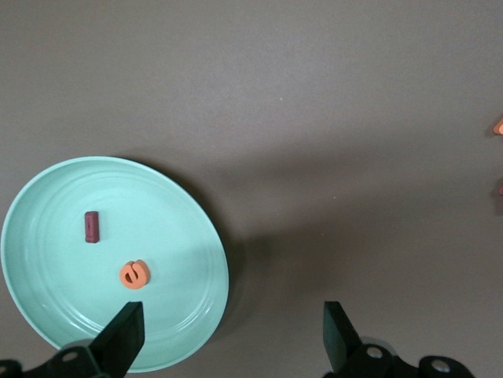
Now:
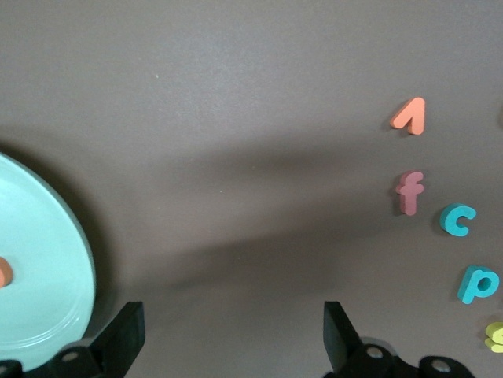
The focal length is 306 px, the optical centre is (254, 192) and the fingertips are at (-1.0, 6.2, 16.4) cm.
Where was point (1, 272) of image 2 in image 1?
[142, 274]
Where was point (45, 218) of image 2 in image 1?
[179, 225]
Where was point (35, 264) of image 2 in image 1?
[168, 265]
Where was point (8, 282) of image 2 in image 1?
[146, 282]
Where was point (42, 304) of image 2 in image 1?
[172, 300]
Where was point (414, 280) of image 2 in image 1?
out of view
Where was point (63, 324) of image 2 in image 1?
[192, 316]
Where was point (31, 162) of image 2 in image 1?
[168, 175]
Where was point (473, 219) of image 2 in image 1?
out of view
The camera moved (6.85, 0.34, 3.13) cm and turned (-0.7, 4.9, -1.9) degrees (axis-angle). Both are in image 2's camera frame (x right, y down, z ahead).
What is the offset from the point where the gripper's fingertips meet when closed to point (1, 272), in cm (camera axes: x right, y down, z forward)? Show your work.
In image 1: (142, 274)
Lens distortion: small
Corrected for the turn = (142, 274) rotated by (0.7, -4.9, 1.9) degrees = (109, 269)
Shift in x = 109 - 1 = 108 px
Pixels from centre = 109 - 254 = -145 px
Depth = (focal length × move right - pixels from centre × move ahead) / shift = (306 × 6.85 - (-145) × 3.13) / 108 = (2096.1 - (-453.85)) / 108 = 2549.95 / 108 = 23.6 cm
Right of the camera ≈ -19.7 cm
Down from the camera ≈ 6.3 cm
Offset = (right, down, depth) - fingertips = (-19.7, 6.3, 23.6) - (-1.0, 6.2, 16.4) = (-18.7, 0.1, 7.2) cm
Is that point where the fingertips would close? no
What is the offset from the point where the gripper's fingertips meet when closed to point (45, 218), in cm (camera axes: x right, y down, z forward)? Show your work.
In image 1: (179, 225)
Lens distortion: small
Corrected for the turn = (179, 225) rotated by (0.7, -4.9, 1.9) degrees = (150, 219)
Shift in x = 150 - 45 = 105 px
Pixels from centre = 150 - 254 = -104 px
Depth = (focal length × move right - pixels from centre × move ahead) / shift = (306 × 6.85 - (-104) × 3.13) / 105 = (2096.1 - (-325.52)) / 105 = 2421.62 / 105 = 23.1 cm
Right of the camera = (x - centre x) × depth / focal length = (45 - 254) × 23.1 / 306 = -15.8 cm
Down from the camera = (y - centre y) × depth / focal length = (218 - 192) × 23.1 / 306 = 2.0 cm
Offset = (right, down, depth) - fingertips = (-15.8, 2.0, 23.1) - (-1.0, 6.2, 16.4) = (-14.8, -4.2, 6.7) cm
Is that point where the fingertips would close? no
